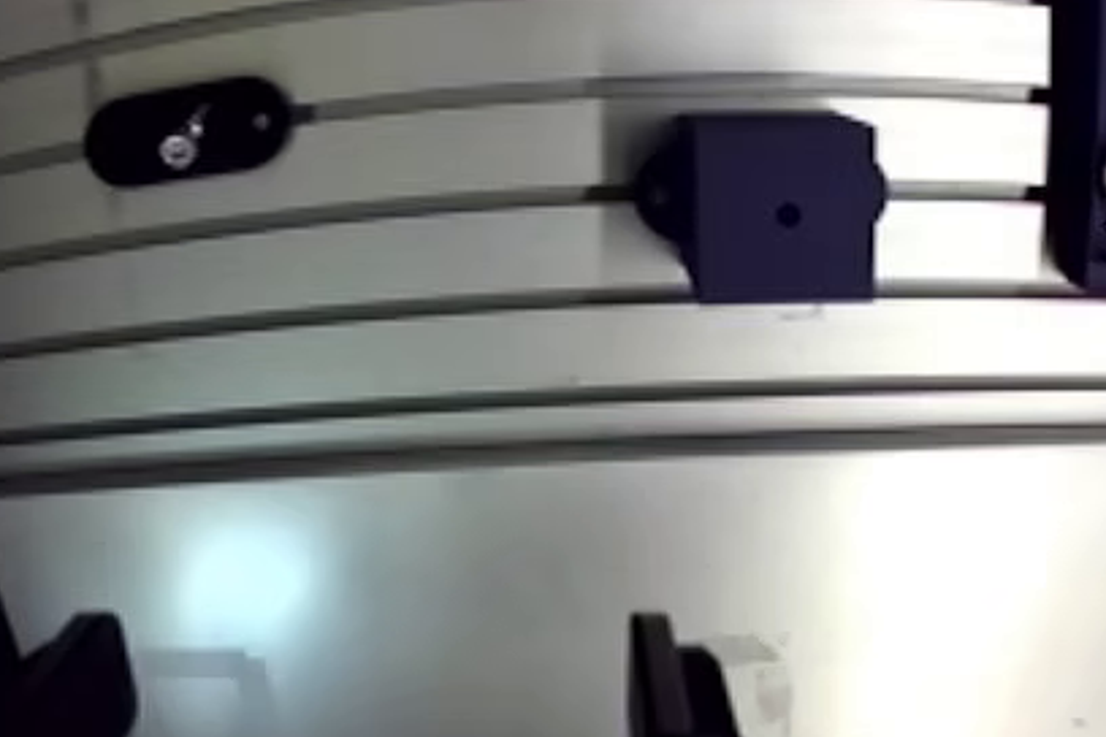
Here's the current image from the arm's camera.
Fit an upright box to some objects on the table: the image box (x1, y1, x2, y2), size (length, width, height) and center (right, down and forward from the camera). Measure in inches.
black block: [634, 111, 886, 303]; [3.9, 2.9, 2.8]; [3.4, -3.0, 17.5] in
black oval plate: [84, 76, 295, 187]; [3.9, 1.7, 0.9]; [-6.7, -4.6, 18.3] in

